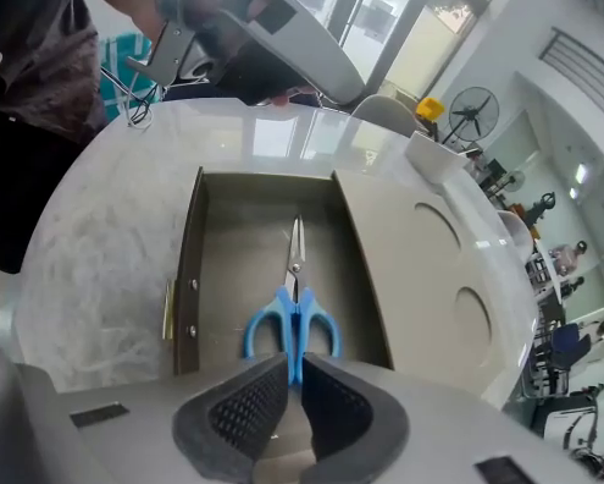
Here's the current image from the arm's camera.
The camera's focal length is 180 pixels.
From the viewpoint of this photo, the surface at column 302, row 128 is 309 mm away.
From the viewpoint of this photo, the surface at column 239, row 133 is 257 mm away.
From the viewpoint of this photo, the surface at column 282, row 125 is 300 mm away.
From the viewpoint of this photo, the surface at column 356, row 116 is 511 mm away.
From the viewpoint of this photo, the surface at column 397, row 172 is 322 mm away.
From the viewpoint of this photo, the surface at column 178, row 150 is 207 mm away.
